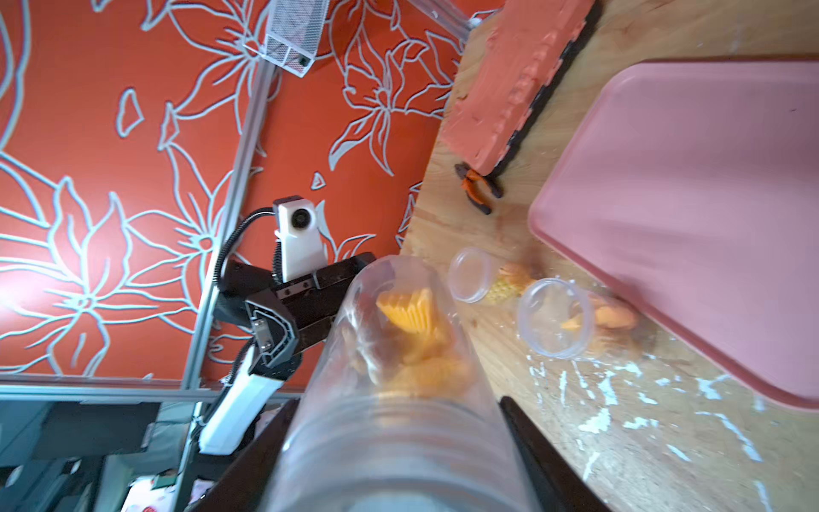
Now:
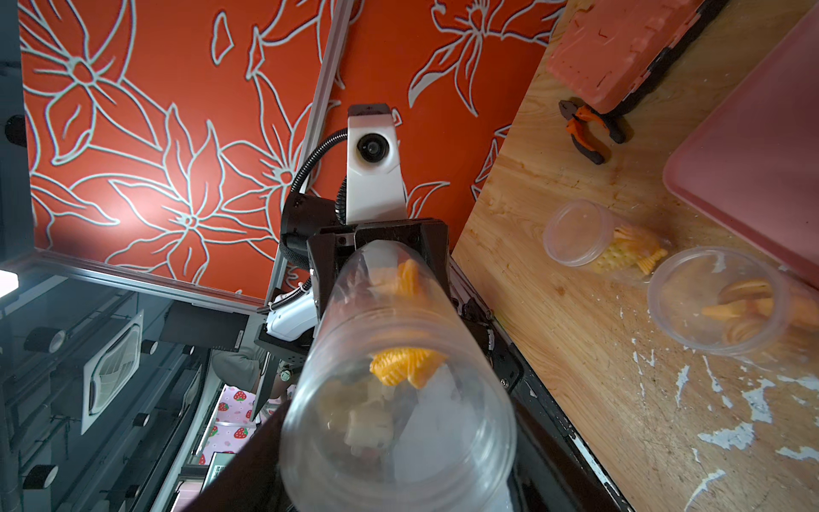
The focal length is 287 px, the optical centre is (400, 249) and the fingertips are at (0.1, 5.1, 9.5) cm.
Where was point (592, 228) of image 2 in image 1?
[478, 270]
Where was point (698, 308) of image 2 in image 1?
[558, 323]
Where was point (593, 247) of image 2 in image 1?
[482, 285]
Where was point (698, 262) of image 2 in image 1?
[552, 289]
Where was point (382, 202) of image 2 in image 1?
[311, 262]
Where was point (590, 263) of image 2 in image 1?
[483, 298]
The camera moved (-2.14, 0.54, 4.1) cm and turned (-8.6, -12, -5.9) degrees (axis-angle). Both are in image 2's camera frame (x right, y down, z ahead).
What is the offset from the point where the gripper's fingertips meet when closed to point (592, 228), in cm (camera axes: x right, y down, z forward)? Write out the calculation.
Match in image 1: (478, 270)
Lens distortion: small
With the camera's turn undone = (478, 270) rotated by (8.6, 12, 5.9) degrees = (547, 239)
Disparity in x = 547 - 592 = -45 px
Pixels from centre = 547 - 400 = 147 px
Depth = (focal length × move right - pixels from centre × move ahead) / disparity = (287 × (-2.14) - 147 × 4.1) / (-45) = (-614.18 - 602.7) / (-45) = -1216.88 / (-45) = 27.0 cm
Right of the camera = (x - centre x) × depth / focal length = (592 - 400) × 27.0 / 287 = 18.1 cm
Down from the camera = (y - centre y) × depth / focal length = (228 - 249) × 27.0 / 287 = -2.0 cm
From the fingertips = (right, down, depth) - fingertips = (18.1, -2.0, 27.0) - (0.1, 5.1, 9.5) = (18.0, -7.1, 17.5) cm
Between the fingers? no
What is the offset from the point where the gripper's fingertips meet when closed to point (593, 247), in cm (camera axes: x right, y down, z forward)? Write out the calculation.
Match in image 1: (482, 285)
Lens distortion: small
With the camera's turn undone = (482, 285) rotated by (8.6, 12, 5.9) degrees = (549, 255)
Disparity in x = 549 - 593 = -44 px
Pixels from centre = 549 - 400 = 149 px
Depth = (focal length × move right - pixels from centre × move ahead) / disparity = (287 × (-2.14) - 149 × 4.1) / (-44) = (-614.18 - 610.9) / (-44) = -1225.08 / (-44) = 27.8 cm
Right of the camera = (x - centre x) × depth / focal length = (593 - 400) × 27.8 / 287 = 18.7 cm
Down from the camera = (y - centre y) × depth / focal length = (247 - 249) × 27.8 / 287 = -0.2 cm
From the fingertips = (right, down, depth) - fingertips = (18.7, -0.2, 27.8) - (0.1, 5.1, 9.5) = (18.6, -5.3, 18.3) cm
Between the fingers? no
